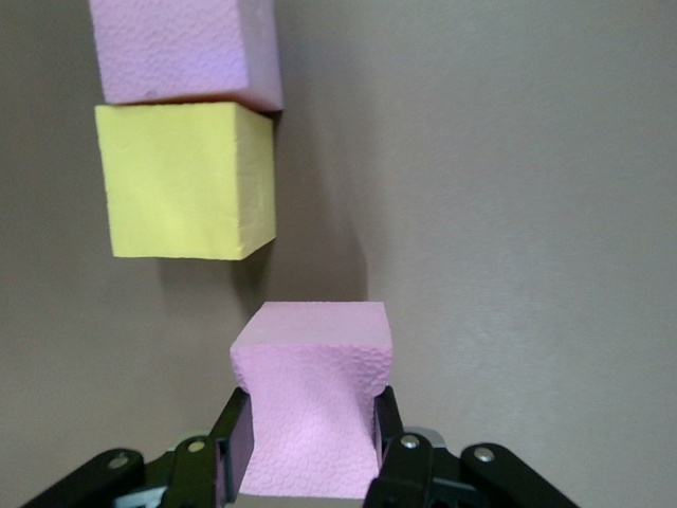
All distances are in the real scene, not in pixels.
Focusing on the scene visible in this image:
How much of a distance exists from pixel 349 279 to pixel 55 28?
8.27 inches

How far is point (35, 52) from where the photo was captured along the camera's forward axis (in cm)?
22.3

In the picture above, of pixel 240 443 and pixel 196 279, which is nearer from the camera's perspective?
pixel 240 443

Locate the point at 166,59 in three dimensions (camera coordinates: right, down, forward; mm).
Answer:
(-68, -76, 158)

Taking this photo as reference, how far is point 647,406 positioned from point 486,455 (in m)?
0.185

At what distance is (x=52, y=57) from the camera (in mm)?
223

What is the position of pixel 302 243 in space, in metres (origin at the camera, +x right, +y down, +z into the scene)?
(-0.022, -0.007, 0.229)

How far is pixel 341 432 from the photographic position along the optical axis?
144mm

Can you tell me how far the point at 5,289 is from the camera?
25.2 cm

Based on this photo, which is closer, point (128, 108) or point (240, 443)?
point (240, 443)

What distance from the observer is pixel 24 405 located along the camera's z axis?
0.266 metres

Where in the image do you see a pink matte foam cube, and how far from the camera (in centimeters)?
(312, 407), 14.3 centimeters

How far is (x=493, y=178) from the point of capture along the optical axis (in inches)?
8.37

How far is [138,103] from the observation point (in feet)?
0.542

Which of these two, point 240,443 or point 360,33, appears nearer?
point 240,443

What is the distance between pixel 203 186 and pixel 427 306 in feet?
0.440

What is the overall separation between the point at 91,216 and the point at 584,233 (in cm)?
27.5

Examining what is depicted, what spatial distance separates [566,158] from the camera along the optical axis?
20.7 cm
